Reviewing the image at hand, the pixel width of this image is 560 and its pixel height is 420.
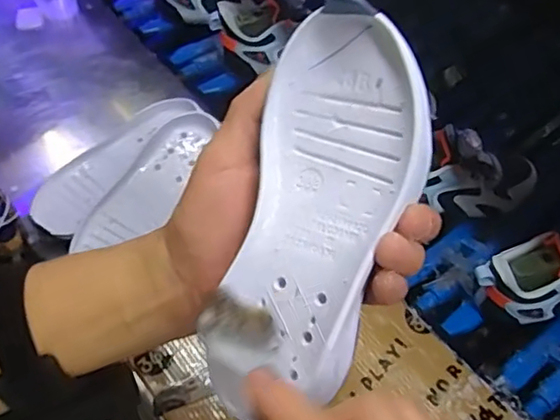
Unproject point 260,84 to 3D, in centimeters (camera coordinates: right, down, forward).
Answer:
(-1.0, -6.3, 29.5)

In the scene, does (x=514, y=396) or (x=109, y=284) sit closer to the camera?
(x=109, y=284)

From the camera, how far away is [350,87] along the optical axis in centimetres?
27.8

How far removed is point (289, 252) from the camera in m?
0.288

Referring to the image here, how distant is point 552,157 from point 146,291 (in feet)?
2.662

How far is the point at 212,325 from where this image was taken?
27.4cm

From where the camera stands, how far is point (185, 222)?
0.297 metres

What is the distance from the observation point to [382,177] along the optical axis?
272mm

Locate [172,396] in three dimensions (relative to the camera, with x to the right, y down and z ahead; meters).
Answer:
(-0.089, 0.154, 0.477)

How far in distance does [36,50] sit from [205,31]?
0.201 m

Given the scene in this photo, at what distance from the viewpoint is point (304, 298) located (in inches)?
11.02

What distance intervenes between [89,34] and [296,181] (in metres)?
0.544

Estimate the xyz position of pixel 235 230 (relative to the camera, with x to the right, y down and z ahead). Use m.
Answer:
(-0.022, 0.010, 0.294)

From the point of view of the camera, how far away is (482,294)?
53.3cm

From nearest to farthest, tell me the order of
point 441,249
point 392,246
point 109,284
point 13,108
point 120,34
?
point 392,246
point 109,284
point 441,249
point 13,108
point 120,34

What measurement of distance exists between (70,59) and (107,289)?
1.542ft

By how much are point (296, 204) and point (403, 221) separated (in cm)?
5.6

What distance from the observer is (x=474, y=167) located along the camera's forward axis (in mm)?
583

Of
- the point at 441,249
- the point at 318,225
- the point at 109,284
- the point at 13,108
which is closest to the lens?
the point at 318,225

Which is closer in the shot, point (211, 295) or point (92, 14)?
point (211, 295)

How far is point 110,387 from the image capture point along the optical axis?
1.812ft

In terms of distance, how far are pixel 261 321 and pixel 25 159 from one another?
43.2 cm
